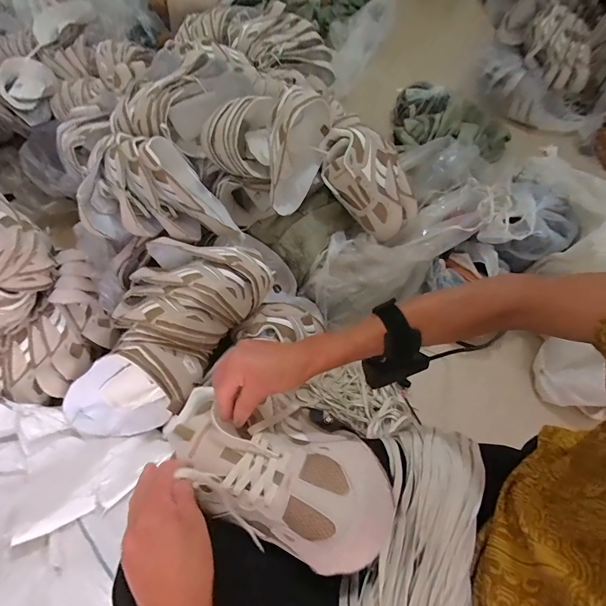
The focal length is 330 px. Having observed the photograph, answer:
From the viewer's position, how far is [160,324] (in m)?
0.602

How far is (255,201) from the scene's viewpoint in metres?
0.898

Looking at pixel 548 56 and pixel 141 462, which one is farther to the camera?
pixel 548 56

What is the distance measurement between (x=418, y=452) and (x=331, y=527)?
0.135m

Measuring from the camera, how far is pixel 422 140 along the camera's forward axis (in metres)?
1.141

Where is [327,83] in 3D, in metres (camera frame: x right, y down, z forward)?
(0.077, -0.707, 1.058)

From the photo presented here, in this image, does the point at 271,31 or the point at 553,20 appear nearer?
the point at 271,31

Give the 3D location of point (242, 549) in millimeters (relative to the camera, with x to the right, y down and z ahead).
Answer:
(-56, 229, 304)

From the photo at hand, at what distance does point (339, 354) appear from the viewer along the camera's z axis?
1.065ft

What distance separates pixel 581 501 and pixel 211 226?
69.2 cm

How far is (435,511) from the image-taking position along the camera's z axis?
32.1 cm

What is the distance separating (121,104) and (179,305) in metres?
0.478

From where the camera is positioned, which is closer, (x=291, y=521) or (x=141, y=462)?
(x=291, y=521)

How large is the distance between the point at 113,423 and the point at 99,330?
0.205 m

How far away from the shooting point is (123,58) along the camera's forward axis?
3.671 ft

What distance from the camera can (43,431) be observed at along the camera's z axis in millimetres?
667

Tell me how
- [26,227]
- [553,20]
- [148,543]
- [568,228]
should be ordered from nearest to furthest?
1. [148,543]
2. [26,227]
3. [568,228]
4. [553,20]

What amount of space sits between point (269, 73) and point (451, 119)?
616mm

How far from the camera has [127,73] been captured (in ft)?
3.148

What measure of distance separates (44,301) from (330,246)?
658 millimetres

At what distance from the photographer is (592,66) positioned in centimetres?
145.0

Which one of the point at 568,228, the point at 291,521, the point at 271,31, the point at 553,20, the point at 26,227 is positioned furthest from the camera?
the point at 553,20

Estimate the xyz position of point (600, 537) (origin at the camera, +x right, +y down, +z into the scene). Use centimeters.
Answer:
(21.2, 16.7, 23.4)
